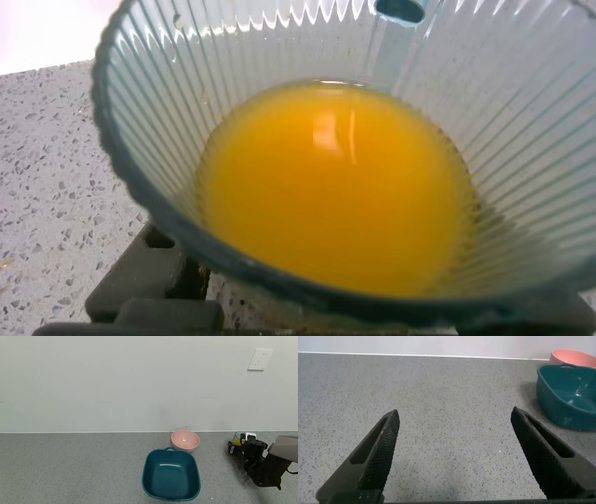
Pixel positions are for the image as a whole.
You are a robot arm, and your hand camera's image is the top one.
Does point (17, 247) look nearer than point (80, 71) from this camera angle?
Yes

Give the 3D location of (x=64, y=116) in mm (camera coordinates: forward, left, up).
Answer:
(177, 137, 33)

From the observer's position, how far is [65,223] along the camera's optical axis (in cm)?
14.1

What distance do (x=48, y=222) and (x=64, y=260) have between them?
24 mm

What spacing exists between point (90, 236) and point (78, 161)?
0.152 ft

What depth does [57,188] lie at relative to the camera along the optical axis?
5.94 inches

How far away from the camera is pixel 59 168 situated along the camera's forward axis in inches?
6.20

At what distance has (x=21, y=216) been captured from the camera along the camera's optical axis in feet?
0.465

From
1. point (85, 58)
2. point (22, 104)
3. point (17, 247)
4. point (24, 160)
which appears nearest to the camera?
point (17, 247)

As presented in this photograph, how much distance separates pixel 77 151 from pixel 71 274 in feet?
0.227

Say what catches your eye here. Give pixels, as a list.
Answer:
- cup (522,111)

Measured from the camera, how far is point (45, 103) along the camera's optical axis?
182 mm

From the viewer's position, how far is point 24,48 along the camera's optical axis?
7.52 inches

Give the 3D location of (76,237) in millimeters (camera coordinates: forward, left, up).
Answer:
(138, 101, -30)

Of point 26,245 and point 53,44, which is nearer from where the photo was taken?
point 26,245

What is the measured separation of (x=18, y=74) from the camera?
0.638 ft

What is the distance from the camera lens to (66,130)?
0.561 feet

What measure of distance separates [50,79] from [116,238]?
130 millimetres
